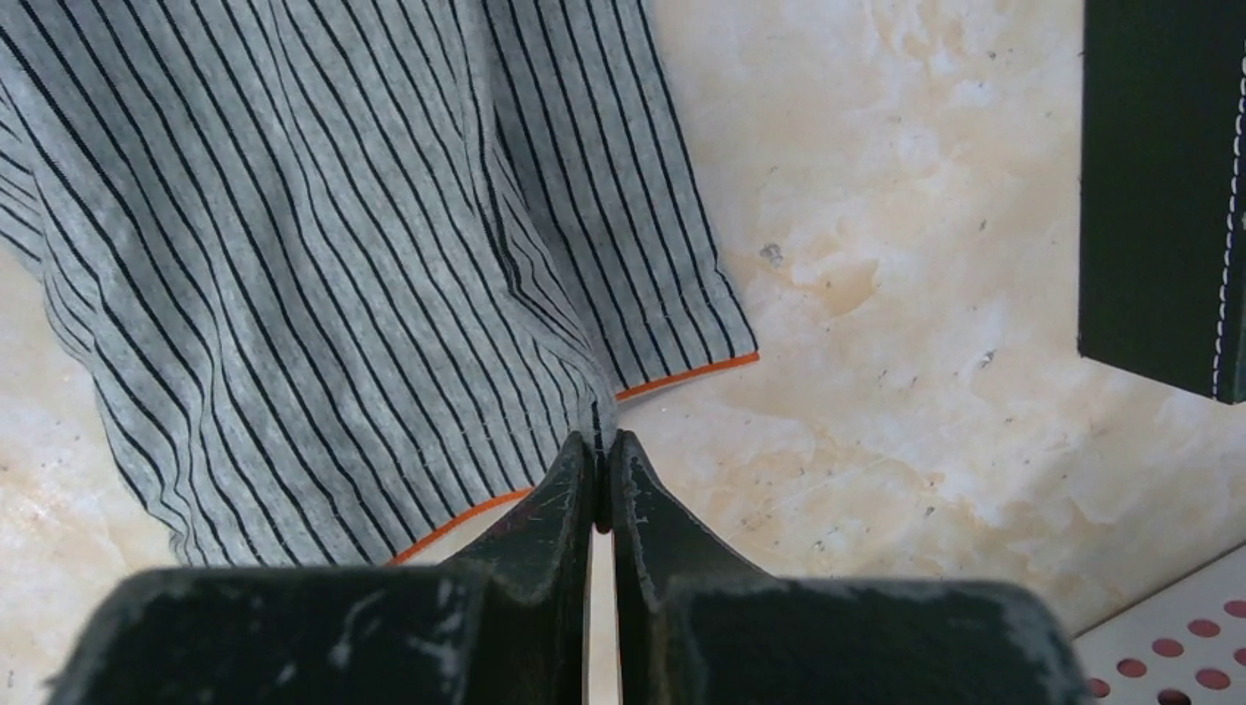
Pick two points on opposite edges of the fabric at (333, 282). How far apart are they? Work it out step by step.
True size ≈ 17.6 cm
Endpoints: (43, 282), (728, 282)
Apparent size = 728 - 43 = 685 px
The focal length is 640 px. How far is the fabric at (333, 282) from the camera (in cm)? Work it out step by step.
Distance from the camera = focal length × true size / apparent size = 640 × 17.6 / 685 = 16.4 cm
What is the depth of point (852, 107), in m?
0.177
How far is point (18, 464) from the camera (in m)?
0.169
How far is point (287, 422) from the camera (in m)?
0.170
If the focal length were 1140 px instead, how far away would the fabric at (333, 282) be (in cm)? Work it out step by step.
Distance from the camera = focal length × true size / apparent size = 1140 × 17.6 / 685 = 29.3 cm
